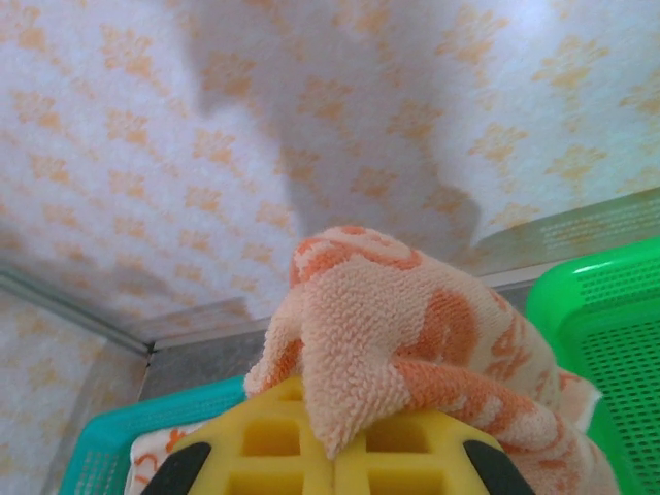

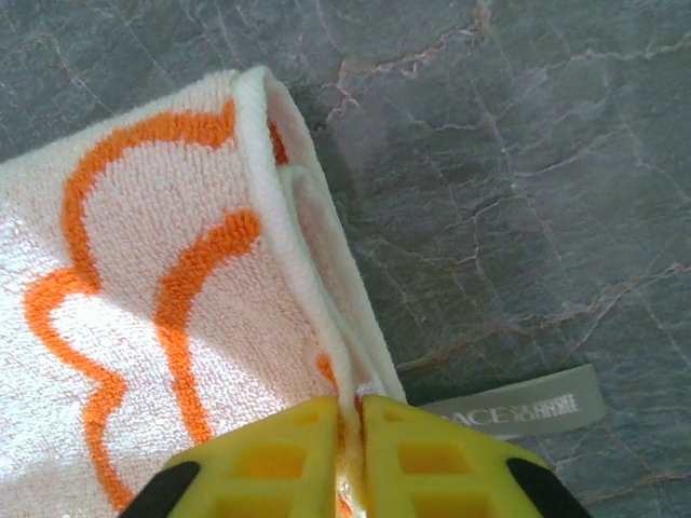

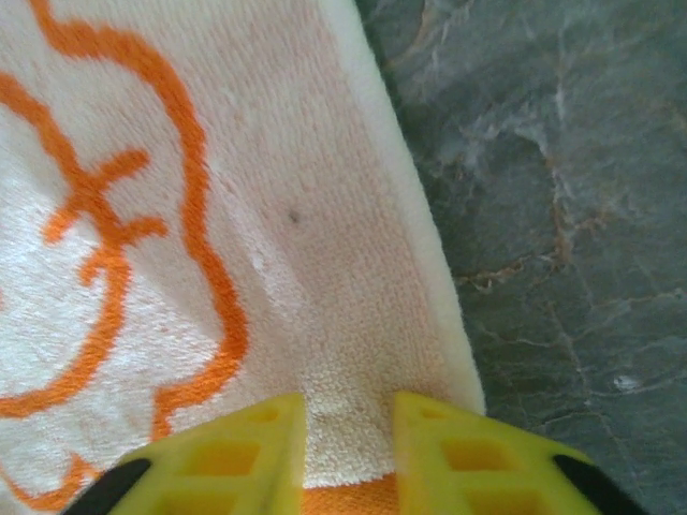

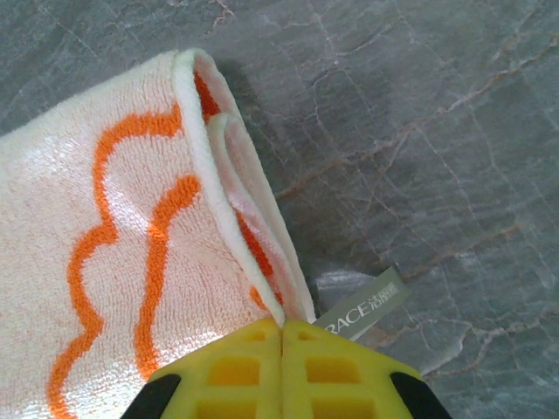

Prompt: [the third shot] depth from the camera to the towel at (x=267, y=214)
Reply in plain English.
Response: I'd say 89 millimeters.

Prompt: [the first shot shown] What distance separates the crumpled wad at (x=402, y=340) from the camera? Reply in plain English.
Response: I'd say 77 millimeters.

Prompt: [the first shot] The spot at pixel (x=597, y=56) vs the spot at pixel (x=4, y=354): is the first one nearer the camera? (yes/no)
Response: Yes.

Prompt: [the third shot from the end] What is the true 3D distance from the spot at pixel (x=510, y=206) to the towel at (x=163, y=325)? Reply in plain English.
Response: Approximately 87 millimeters.

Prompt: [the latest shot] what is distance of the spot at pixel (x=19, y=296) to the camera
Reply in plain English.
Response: Roughly 123 millimeters.

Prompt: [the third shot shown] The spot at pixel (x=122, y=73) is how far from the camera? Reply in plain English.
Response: The camera is 88 millimeters from the spot at pixel (x=122, y=73).

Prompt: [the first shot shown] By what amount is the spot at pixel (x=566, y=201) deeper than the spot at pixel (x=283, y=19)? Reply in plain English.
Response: 144 millimeters more distance.

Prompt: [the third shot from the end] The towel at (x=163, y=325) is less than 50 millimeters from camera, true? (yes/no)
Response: No.

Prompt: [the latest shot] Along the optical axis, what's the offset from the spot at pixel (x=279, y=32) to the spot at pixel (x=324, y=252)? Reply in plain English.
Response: My estimate is 21 millimeters.

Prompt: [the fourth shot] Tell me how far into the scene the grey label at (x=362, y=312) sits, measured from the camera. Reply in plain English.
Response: Roughly 129 millimeters.

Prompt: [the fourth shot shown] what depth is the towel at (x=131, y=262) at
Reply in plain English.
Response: Roughly 112 millimeters from the viewpoint.

